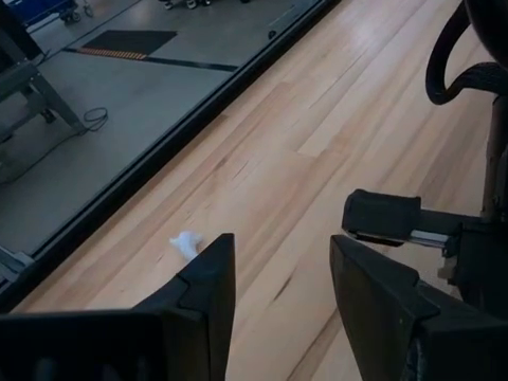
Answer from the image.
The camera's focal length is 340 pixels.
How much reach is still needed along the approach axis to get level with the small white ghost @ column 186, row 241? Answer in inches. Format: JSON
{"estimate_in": 6.3}
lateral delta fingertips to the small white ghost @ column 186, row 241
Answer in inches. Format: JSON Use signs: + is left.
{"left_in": 3.0}
